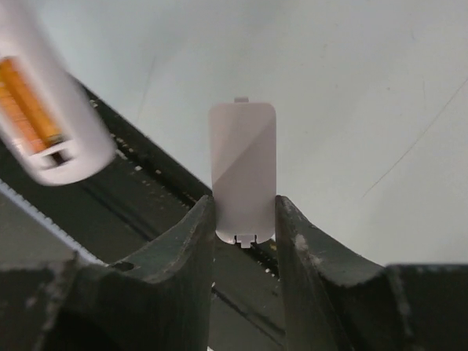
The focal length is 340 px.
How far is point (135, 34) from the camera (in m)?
0.351
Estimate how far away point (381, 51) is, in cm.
32.6
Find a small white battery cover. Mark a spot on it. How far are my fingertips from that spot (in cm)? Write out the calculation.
Where the fingertips would meet: pixel (245, 202), depth ~ 14.9 cm
Small white battery cover: pixel (243, 121), depth ~ 13.2 cm
Forward = object depth - fingertip depth = 13.2 - 14.9 = -1.7 cm
Right of the fingertips ~ -0.1 cm
Down from the fingertips ~ -3.4 cm
Total distance = sqrt(forward**2 + right**2 + down**2) = sqrt((-1.7)**2 + (-0.1)**2 + (-3.4)**2) = 3.8 cm
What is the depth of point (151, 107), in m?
0.360
